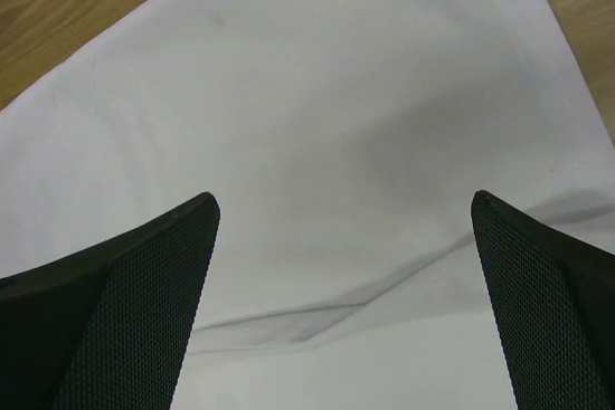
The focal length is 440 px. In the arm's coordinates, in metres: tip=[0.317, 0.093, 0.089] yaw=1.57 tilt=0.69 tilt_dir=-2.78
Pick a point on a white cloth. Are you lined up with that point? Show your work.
White cloth: at (358, 67)
Spot straight below the gripper: (389, 151)
Gap right in the image: about -0.015 m
Gap up in the image: about 0.041 m
Image right, in the arm's axes = (cos(yaw), sin(yaw)) = (cos(1.57), sin(1.57)) = (0.001, 1.000)
Image up, in the arm's axes = (-sin(yaw), cos(yaw)) = (-1.000, 0.001)
Move = gap right * image right + gap up * image up = -0.015 * (0.001, 1.000) + 0.041 * (-1.000, 0.001) = (-0.041, -0.015) m
Target = tip + move = (0.317, 0.093) + (-0.041, -0.015) = (0.276, 0.078) m
Distance to move = sqrt((-0.041)^2 + (-0.015)^2) = 0.044 m
Lined up (within 0.02 m)? 0.044 >= 0.02, so no
